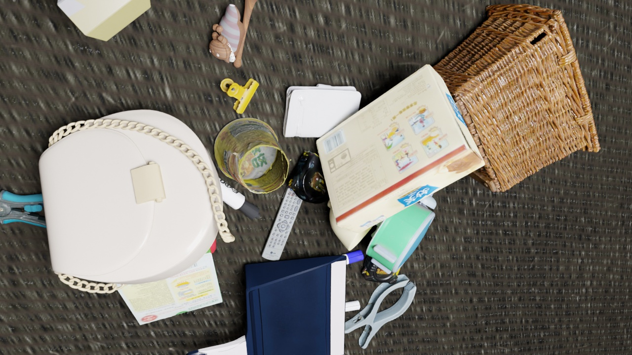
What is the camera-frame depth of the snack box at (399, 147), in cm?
63.2
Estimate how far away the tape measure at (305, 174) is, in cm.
71.1
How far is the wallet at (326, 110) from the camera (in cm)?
69.0
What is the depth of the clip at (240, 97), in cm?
64.5
